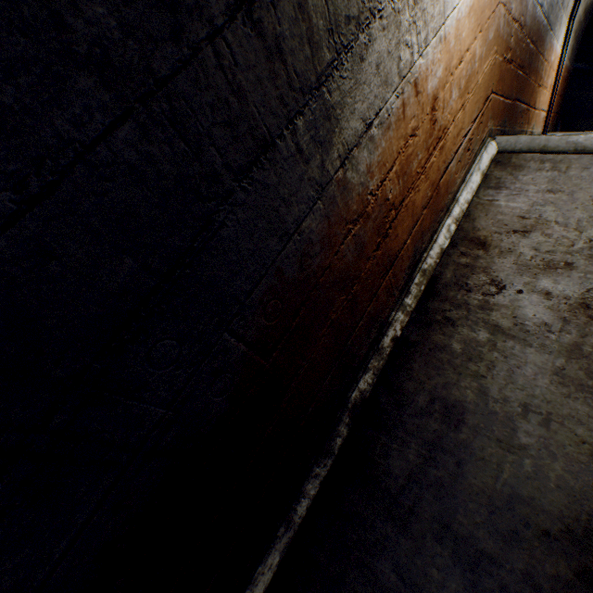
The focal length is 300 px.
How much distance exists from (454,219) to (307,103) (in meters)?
2.21

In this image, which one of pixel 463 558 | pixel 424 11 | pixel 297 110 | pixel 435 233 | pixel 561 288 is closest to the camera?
pixel 297 110

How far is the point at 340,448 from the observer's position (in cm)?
221

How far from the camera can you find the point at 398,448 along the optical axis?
2074mm

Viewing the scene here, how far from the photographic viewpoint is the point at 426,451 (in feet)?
6.56

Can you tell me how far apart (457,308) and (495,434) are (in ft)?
3.09

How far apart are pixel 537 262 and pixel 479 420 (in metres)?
1.34

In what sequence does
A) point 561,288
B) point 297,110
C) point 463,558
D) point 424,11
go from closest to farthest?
point 297,110 < point 424,11 < point 463,558 < point 561,288

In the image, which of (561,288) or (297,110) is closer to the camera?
(297,110)

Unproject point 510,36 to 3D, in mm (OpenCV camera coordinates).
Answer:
(1883, -2282, 2604)

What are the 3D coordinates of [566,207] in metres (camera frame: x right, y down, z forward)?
(2.26, -0.75, 2.48)

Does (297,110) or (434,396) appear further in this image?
(434,396)

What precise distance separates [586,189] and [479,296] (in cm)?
132

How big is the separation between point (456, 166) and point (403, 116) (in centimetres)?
120

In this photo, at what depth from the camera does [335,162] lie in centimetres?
133

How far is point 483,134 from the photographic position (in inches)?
112

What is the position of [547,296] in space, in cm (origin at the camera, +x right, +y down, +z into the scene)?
(185, 0, 219)

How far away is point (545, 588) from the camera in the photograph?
1502mm

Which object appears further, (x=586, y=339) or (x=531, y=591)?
(x=586, y=339)

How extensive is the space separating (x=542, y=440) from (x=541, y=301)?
98cm

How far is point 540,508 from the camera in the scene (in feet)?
5.42

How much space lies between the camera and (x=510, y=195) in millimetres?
2752

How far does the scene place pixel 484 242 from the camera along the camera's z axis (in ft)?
8.60
